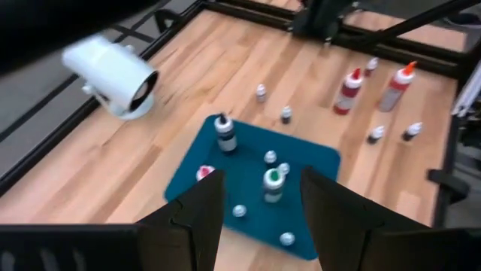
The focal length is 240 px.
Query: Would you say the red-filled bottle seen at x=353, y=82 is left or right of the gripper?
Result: Easy: right.
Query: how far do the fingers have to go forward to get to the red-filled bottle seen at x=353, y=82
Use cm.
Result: Looks like 37.0 centimetres.
